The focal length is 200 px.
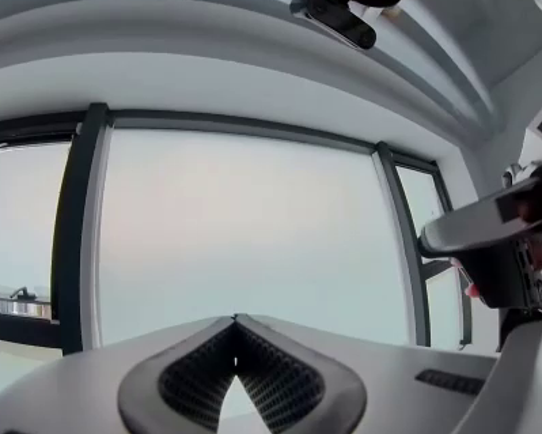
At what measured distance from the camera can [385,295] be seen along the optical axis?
1.059 m

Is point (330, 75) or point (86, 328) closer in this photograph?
point (86, 328)

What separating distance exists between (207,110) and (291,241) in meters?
0.698

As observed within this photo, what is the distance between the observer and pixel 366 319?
3.139ft

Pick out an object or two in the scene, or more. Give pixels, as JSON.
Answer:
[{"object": "windows", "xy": [230, 238]}]

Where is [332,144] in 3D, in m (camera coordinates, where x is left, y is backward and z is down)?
(-0.371, -1.192, -0.424)

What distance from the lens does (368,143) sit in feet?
4.303

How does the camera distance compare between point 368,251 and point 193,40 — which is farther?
point 368,251

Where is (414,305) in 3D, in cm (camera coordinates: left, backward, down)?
(-88.4, -109.9, 52.0)

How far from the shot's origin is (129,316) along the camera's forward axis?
545 millimetres

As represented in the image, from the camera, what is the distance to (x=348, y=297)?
94.4 centimetres

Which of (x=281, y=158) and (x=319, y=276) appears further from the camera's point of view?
(x=281, y=158)

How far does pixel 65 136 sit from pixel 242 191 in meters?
0.797

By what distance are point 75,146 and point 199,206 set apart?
1.812ft

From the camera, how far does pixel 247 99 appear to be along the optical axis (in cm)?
82.4

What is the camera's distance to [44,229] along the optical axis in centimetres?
46.6

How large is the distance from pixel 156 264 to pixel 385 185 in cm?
138.9

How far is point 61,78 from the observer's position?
16.56 inches
